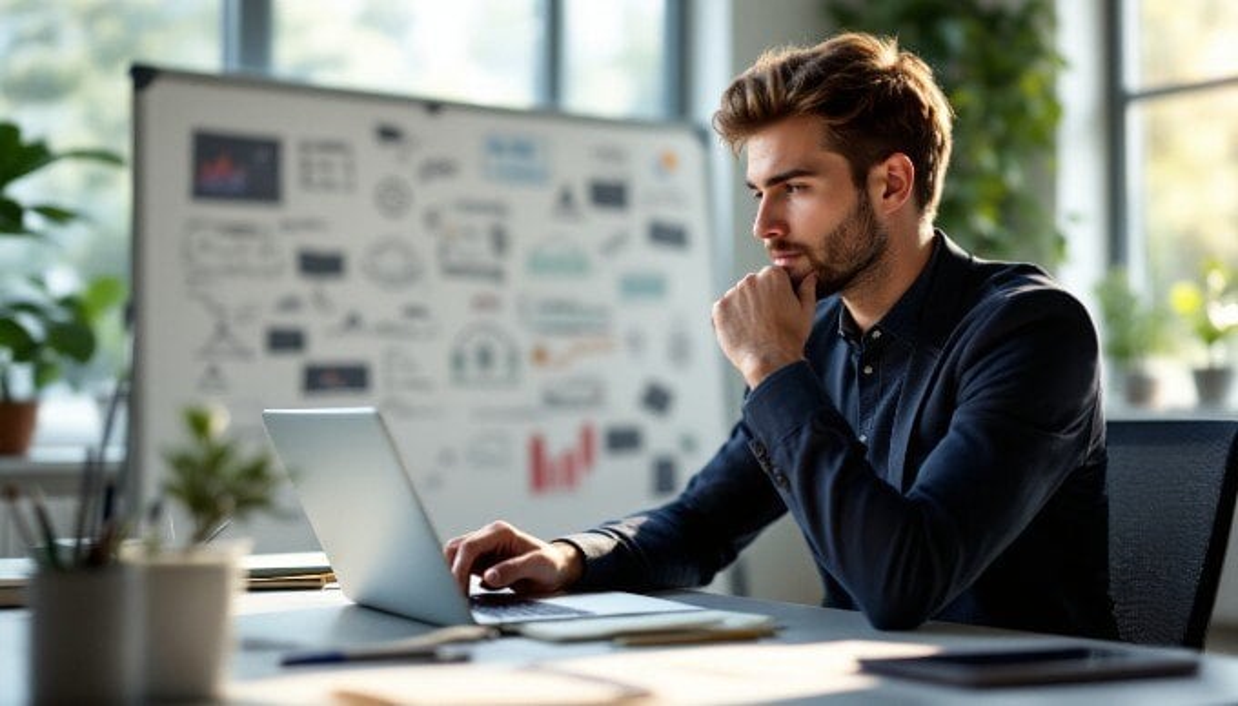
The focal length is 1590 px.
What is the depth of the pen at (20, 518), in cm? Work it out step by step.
Opposite edges: (6, 485), (34, 550)
Physical size across the line of sight ≈ 5.0 cm
Apparent size = √((34 − 6)² + (550 − 485)²) = 71 px
Distance = focal length × physical size / apparent size = 1590 × 5.0 / 71 = 112.0 cm
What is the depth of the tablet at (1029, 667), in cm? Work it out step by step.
Opposite edges: (867, 674), (1195, 657)
Physical size across the line of sight ≈ 24.6 cm
Apparent size = √((1195 − 867)² + (674 − 657)²) = 328 px
Distance = focal length × physical size / apparent size = 1590 × 24.6 / 328 = 119.2 cm
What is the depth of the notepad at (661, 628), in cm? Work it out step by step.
Opposite edges: (521, 636), (773, 621)
Physical size across the line of sight ≈ 22.4 cm
Apparent size = √((773 − 521)² + (636 − 621)²) = 252 px
Distance = focal length × physical size / apparent size = 1590 × 22.4 / 252 = 141.3 cm
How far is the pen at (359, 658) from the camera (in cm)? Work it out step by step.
Opposite edges: (281, 659), (470, 654)
Physical size across the line of sight ≈ 15.2 cm
Apparent size = √((470 − 281)² + (659 − 654)²) = 189 px
Distance = focal length × physical size / apparent size = 1590 × 15.2 / 189 = 127.9 cm
